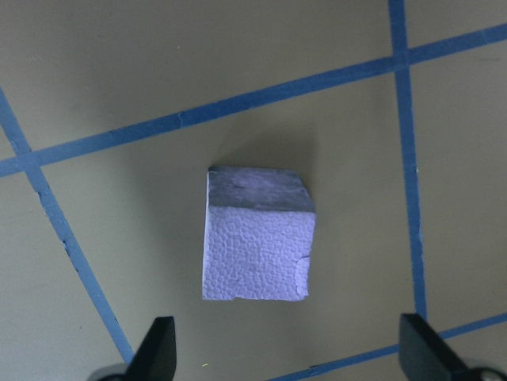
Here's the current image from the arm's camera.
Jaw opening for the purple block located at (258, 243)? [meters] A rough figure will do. 0.06
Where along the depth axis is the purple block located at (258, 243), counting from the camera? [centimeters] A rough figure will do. 19
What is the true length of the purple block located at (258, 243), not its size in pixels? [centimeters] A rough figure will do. 8
